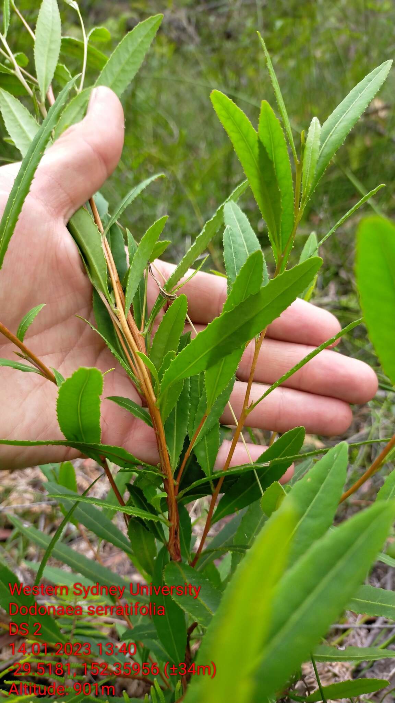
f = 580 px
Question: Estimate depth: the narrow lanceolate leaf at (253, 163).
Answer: 23.4 centimetres

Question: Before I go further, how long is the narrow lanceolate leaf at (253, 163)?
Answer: 6.8 centimetres

